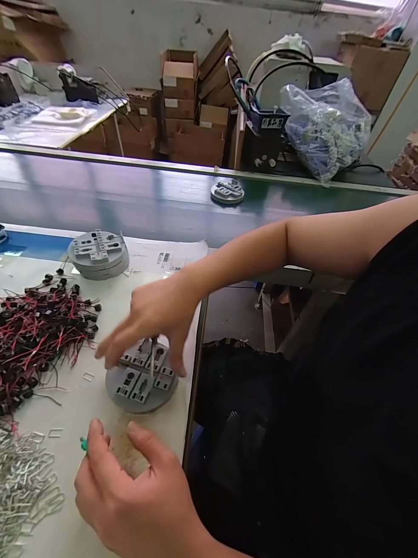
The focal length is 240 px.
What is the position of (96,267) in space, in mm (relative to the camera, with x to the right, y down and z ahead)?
(-212, -21, 452)

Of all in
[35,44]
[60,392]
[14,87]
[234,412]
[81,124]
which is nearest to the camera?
[60,392]

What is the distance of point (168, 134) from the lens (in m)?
2.27

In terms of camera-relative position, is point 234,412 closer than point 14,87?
Yes

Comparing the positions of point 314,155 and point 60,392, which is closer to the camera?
point 60,392

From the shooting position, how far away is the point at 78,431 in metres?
0.32

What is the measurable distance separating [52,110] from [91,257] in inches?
44.59

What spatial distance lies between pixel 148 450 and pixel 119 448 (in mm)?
71

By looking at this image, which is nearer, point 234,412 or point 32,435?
point 32,435

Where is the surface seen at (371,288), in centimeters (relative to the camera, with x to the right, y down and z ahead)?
(17.6, 1.0, 25.9)

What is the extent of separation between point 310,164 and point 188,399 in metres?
0.86

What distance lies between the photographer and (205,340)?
4.043ft

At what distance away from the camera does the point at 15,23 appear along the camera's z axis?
1.73m

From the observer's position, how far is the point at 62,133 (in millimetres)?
993

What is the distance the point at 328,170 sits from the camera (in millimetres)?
838

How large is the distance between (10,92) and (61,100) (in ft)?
0.79

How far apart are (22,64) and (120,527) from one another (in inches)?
77.80

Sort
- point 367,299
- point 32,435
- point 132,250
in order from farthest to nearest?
point 132,250
point 32,435
point 367,299

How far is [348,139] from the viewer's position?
2.682 ft

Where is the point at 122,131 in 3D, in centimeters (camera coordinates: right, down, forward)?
(-72.2, -122.6, 199.1)

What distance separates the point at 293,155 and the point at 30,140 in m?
1.06

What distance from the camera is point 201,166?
2.811ft

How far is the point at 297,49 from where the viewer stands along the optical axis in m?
0.99
